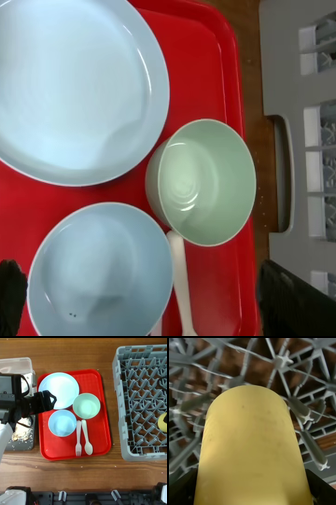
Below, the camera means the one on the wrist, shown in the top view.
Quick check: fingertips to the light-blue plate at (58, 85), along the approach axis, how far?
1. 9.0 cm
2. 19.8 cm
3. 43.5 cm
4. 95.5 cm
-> 2
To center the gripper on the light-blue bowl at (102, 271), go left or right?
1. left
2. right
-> 1
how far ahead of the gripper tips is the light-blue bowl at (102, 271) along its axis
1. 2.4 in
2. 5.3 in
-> 2
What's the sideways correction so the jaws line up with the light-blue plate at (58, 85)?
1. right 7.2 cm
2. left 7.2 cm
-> 2
